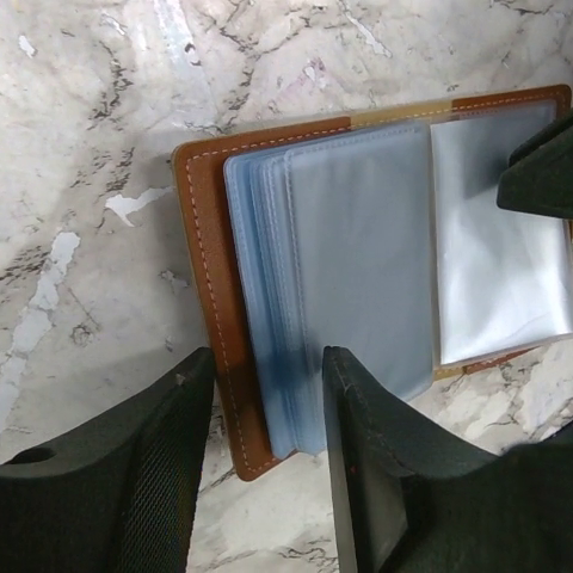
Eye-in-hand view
Would a gripper nudging the pale card at (498, 251) straight to the image's vertical midline push it left or right?
(A) left
(B) right
(A) left
If you cut the picture in two and binned the half with the pale card at (498, 251), which half, right or left, did you bin?
(A) left
(B) right
(B) right
